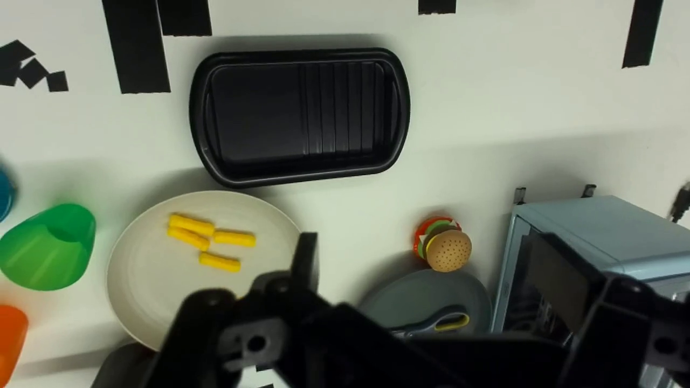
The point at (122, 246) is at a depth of 46.1 centimetres.
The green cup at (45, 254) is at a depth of 42.6 centimetres.
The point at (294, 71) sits 45.2 centimetres from the camera.
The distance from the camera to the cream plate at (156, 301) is 51.9 centimetres.
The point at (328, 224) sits 54.5 centimetres from the camera.
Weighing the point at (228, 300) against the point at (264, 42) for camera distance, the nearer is the point at (228, 300).
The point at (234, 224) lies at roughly 50.2 centimetres from the camera.
